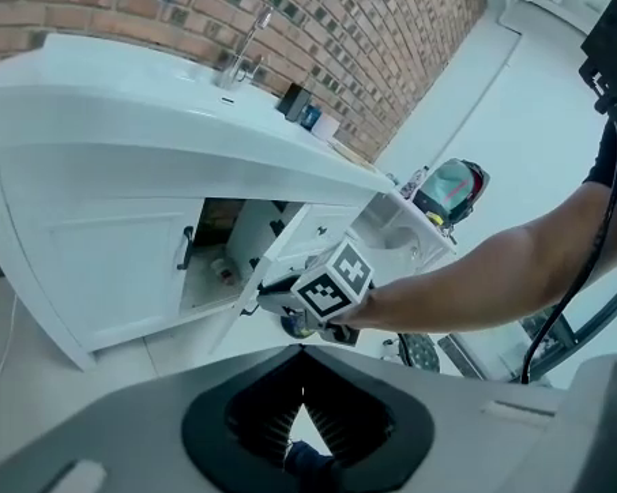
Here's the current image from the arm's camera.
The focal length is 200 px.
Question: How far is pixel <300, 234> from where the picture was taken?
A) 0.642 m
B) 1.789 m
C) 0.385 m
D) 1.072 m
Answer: A

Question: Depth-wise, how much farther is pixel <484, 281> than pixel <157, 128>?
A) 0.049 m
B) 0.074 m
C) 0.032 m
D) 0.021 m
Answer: C

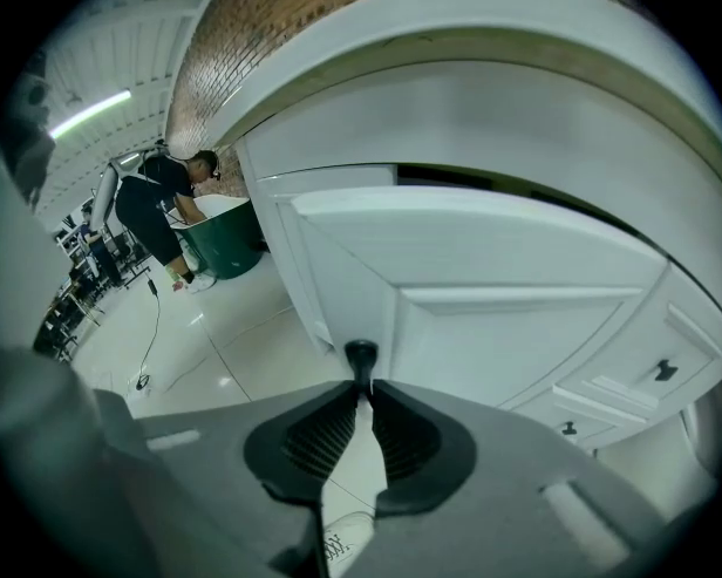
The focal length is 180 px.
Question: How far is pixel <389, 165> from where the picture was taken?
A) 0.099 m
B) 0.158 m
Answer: B

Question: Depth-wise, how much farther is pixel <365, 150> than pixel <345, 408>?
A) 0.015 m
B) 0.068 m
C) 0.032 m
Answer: B

